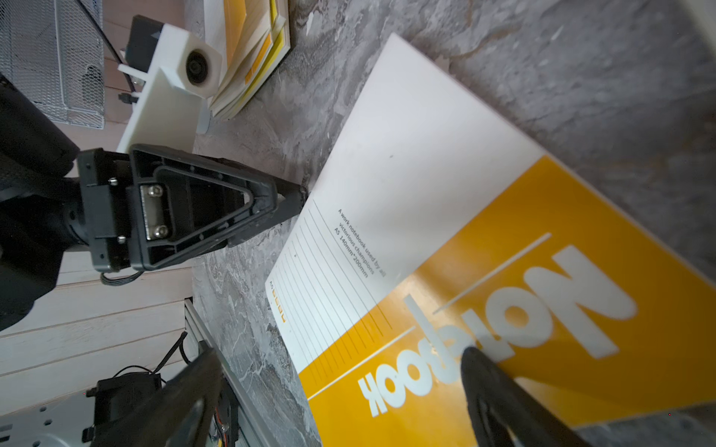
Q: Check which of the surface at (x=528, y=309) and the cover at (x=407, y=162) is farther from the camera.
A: The cover at (x=407, y=162).
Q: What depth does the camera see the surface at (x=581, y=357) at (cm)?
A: 7.4 centimetres.
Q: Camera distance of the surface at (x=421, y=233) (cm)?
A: 11.4 centimetres.
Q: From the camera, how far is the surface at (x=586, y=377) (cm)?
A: 7.3 centimetres.
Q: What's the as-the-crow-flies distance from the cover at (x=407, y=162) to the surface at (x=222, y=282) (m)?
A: 0.343 metres.
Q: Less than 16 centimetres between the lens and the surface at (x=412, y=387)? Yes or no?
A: Yes.
